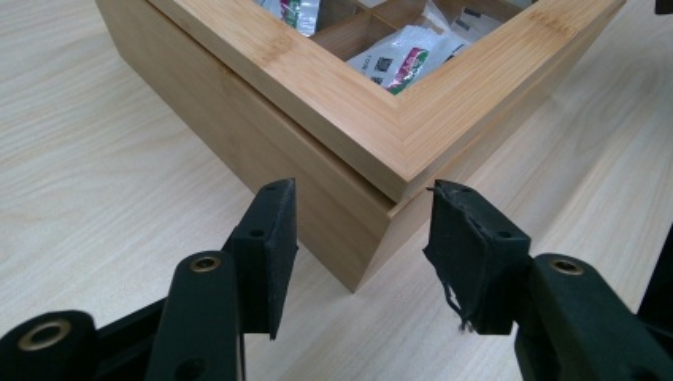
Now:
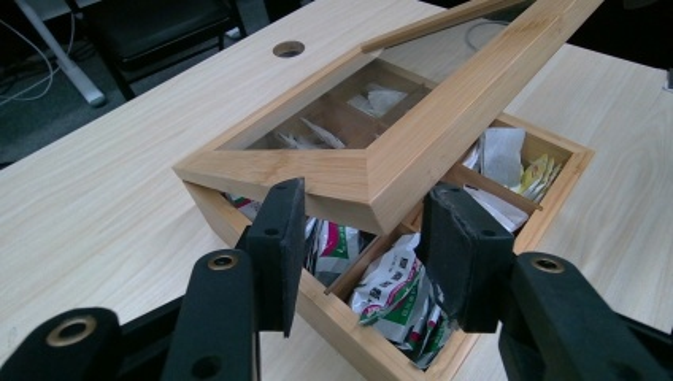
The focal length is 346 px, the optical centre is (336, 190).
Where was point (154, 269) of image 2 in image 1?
[22, 84]
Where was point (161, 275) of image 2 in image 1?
[30, 93]
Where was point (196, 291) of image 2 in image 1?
on the gripper
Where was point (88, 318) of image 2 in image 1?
on the gripper
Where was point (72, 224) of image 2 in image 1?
out of view
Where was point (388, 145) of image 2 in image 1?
moved
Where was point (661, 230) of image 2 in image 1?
[664, 133]
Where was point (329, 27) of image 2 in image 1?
out of view
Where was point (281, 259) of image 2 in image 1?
on the gripper
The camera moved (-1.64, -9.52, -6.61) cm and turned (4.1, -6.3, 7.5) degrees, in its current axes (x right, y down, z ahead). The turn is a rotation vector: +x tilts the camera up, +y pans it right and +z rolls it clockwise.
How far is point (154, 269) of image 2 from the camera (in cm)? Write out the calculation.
In image 1: (22, 84)
Lens distortion: small
Corrected for the turn = (22, 84) rotated by (-4.1, 6.3, -7.5) degrees = (81, 153)
Parallax in y = 153 − 269 = -116 px
Pixels from centre = 153 − 190 = -37 px
Depth = (focal length × move down − pixels from centre × move ahead) ÷ parallax = (346 × (-9.52) − (-37) × (-6.61)) ÷ (-116) = (-3293.92 − 244.57) ÷ (-116) = -3538.49 ÷ (-116) = 30.5 cm
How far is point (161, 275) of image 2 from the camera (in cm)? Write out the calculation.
In image 1: (30, 93)
Lens distortion: small
Corrected for the turn = (30, 93) rotated by (-4.1, 6.3, -7.5) degrees = (88, 160)
Parallax in y = 160 − 275 = -115 px
Pixels from centre = 160 − 190 = -30 px
Depth = (focal length × move down − pixels from centre × move ahead) ÷ parallax = (346 × (-9.52) − (-30) × (-6.61)) ÷ (-115) = (-3293.92 − 198.3) ÷ (-115) = -3492.22 ÷ (-115) = 30.4 cm
